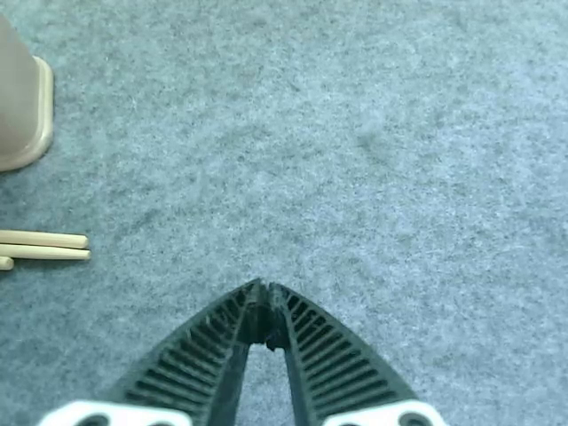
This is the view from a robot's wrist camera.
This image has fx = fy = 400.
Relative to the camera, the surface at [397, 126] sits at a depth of 20.9cm.
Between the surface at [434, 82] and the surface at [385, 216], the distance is 9.0cm.
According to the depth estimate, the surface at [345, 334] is 9.7cm from the camera.
